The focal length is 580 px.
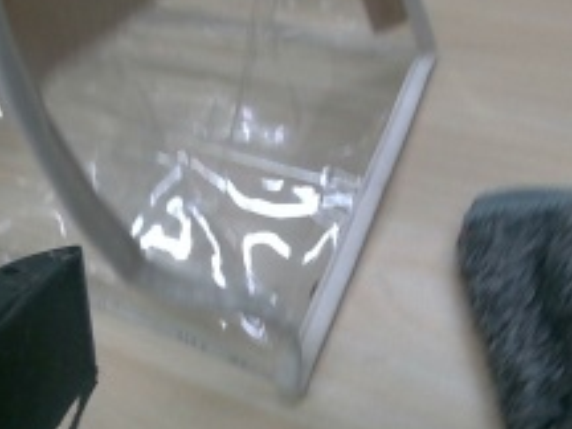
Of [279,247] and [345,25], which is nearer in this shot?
[279,247]

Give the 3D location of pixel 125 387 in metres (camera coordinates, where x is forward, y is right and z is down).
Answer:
(0.224, -0.061, 0.067)

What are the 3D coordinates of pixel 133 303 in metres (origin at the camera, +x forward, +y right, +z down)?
(0.246, -0.064, 0.037)

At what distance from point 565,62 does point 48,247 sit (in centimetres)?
27.7

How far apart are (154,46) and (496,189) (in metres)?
0.221

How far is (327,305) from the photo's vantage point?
23.2 centimetres

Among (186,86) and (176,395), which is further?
(186,86)

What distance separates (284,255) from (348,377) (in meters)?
0.061

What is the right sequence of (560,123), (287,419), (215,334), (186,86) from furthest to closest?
(186,86) > (560,123) > (215,334) > (287,419)

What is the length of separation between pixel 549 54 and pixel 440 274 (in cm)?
15.4

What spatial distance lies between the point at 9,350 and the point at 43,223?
22.9cm

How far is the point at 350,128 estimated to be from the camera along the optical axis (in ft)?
0.954

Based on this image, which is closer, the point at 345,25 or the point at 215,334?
the point at 215,334

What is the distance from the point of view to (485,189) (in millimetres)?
256

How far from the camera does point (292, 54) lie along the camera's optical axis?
33.4 cm

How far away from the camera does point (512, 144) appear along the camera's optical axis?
270 mm

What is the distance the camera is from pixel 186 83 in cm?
33.0

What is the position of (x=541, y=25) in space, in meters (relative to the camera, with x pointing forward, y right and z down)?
(0.322, 0.146, -0.108)

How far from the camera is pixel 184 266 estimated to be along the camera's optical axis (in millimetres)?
254

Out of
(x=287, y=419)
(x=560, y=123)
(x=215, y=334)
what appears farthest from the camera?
(x=560, y=123)

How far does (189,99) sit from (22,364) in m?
0.266

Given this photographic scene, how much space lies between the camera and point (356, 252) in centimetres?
24.6

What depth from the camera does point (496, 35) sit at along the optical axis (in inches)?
12.67
